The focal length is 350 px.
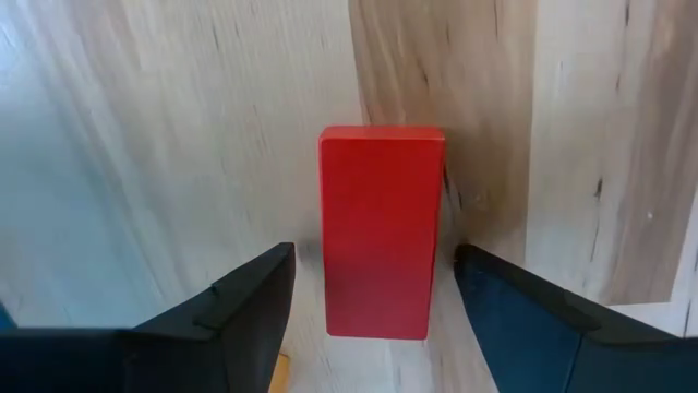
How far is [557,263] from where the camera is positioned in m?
0.10

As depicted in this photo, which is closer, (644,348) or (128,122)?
(644,348)

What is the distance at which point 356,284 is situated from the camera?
9.3 cm

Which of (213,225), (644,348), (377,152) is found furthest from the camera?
(213,225)

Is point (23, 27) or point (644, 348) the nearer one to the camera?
point (644, 348)

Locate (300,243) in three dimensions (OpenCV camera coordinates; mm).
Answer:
(-15, 13, 104)

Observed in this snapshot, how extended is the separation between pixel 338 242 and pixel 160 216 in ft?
0.18

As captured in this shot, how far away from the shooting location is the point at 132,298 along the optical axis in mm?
117

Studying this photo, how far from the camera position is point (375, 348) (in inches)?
4.62

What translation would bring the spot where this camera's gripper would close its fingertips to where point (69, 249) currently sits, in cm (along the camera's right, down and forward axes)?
(-10.0, -0.3, 0.2)

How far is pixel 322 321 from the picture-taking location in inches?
4.51

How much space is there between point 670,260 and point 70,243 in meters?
0.18

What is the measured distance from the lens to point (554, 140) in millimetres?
87

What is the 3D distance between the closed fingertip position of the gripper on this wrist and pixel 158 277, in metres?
0.07

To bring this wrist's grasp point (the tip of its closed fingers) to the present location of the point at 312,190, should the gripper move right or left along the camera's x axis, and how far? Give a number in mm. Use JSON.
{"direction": "left", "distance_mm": 21}

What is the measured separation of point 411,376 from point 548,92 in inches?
3.84

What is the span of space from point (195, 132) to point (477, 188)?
0.08 m

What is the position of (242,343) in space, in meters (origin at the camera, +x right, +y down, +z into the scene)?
(-0.019, 0.026, 0.063)

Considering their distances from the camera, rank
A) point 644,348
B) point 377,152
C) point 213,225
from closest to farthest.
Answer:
1. point 644,348
2. point 377,152
3. point 213,225

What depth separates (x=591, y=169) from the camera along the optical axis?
0.09m

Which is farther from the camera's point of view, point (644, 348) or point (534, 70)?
point (534, 70)

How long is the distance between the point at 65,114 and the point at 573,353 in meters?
0.13

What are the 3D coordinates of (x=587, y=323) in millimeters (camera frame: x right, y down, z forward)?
(42, 22, 62)

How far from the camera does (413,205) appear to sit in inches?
3.22

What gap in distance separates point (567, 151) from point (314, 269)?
0.08 meters

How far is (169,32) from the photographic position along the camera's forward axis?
0.08 meters

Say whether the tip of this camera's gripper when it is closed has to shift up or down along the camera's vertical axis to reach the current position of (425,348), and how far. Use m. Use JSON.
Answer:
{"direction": "down", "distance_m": 0.030}
